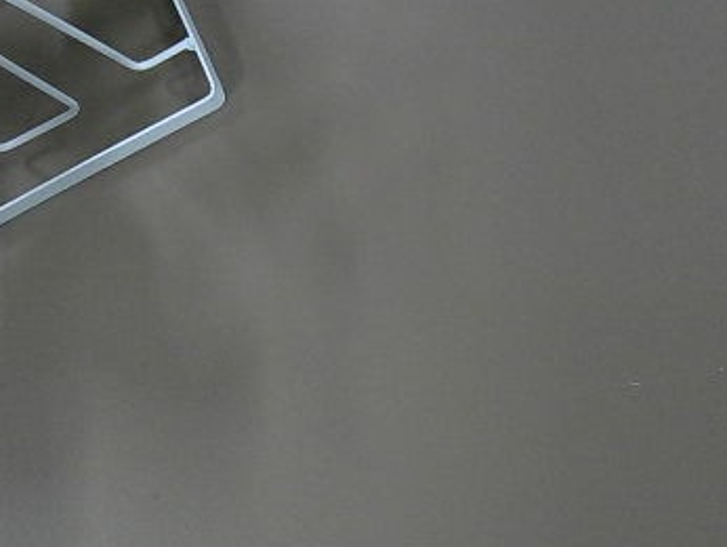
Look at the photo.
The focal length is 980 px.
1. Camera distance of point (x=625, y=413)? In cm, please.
38.1
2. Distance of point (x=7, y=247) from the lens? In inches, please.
16.9
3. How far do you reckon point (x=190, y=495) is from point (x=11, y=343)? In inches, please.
4.1
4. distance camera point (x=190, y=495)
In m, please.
0.405
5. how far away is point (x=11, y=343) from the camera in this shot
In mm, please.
424
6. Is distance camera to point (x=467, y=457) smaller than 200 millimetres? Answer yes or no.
no
